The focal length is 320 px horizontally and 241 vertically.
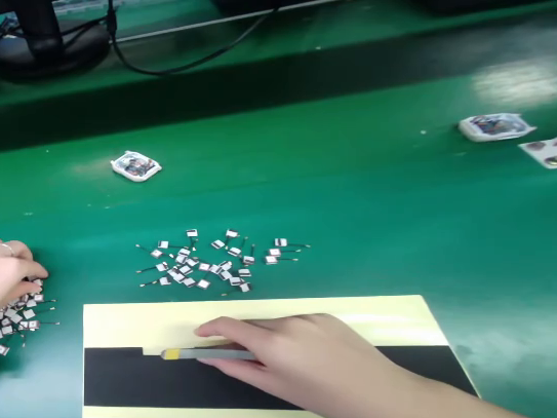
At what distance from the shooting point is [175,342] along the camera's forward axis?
0.233 m

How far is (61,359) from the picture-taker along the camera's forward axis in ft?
0.636

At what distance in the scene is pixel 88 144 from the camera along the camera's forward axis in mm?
357

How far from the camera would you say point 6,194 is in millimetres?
276

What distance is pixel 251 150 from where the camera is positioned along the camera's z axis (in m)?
0.401

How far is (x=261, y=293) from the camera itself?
0.287m

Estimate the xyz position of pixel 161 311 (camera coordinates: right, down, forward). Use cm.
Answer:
(-8.1, 10.9, 24.7)

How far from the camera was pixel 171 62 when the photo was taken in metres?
0.470

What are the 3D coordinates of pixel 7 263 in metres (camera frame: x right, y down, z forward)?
(-0.160, 0.043, 0.156)

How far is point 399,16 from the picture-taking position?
23.50 inches

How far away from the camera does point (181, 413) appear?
0.205m

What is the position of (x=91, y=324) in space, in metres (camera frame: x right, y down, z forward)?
(-0.134, 0.124, 0.221)
